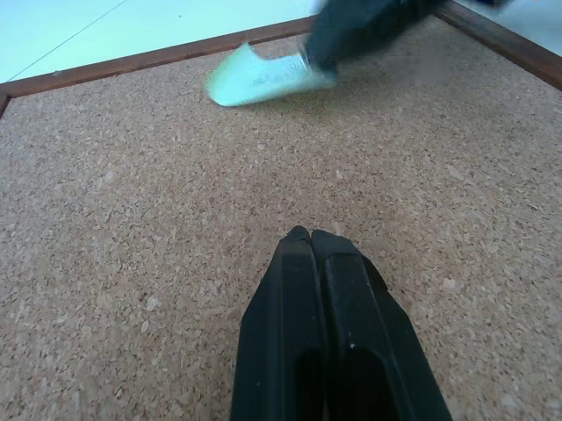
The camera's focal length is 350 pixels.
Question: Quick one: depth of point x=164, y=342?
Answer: About 9.5 centimetres.

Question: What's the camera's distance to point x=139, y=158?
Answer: Point x=139, y=158 sits about 15.1 centimetres away.

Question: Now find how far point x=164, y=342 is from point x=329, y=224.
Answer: Roughly 6.2 centimetres in a straight line.

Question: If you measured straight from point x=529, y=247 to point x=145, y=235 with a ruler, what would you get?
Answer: approx 12.4 centimetres

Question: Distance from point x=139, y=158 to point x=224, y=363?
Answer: I'd say 10.0 centimetres.

